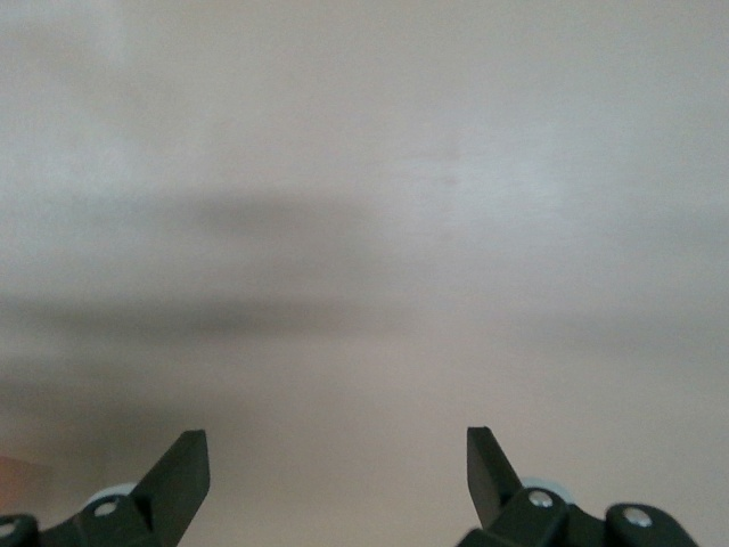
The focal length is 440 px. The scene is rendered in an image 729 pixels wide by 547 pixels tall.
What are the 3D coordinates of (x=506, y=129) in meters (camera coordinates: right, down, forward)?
(0.116, -0.122, 0.366)

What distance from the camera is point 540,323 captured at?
39.5 centimetres

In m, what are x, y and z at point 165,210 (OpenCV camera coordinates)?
(-0.175, -0.056, 0.380)

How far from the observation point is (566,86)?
1.180ft

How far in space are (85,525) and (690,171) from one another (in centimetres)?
45.7

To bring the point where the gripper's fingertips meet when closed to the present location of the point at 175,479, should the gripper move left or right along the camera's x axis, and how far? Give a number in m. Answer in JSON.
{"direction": "left", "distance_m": 0.044}

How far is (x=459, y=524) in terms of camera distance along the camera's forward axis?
43.1 cm

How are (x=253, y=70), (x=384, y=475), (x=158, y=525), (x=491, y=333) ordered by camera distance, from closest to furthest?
(x=158, y=525)
(x=253, y=70)
(x=491, y=333)
(x=384, y=475)

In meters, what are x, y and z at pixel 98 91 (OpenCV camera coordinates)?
(-0.224, -0.153, 0.364)

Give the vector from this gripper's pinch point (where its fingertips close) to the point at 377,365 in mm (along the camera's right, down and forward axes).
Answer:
(20, 23, 240)

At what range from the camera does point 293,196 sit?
37.7 cm

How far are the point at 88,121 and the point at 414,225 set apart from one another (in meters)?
0.29

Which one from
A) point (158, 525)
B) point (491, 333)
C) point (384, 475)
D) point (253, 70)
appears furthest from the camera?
point (384, 475)

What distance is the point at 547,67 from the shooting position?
14.08 inches

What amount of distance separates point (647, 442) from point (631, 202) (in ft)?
0.75

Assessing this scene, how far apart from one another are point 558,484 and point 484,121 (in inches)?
13.60

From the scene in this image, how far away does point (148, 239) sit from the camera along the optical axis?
0.39 meters

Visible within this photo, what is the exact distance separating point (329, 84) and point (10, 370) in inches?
15.40

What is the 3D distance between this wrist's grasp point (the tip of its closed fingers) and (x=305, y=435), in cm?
27.4

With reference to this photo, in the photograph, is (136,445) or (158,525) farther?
(136,445)

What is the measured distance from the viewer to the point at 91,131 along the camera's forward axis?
14.56 inches

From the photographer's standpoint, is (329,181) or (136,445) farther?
(136,445)

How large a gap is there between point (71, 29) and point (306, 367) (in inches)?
13.56

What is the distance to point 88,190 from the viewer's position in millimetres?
378

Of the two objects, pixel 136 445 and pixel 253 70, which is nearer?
pixel 253 70

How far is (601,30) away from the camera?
35.2 cm

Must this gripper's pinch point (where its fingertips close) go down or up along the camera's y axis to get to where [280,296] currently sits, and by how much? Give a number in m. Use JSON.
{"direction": "up", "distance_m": 0.041}
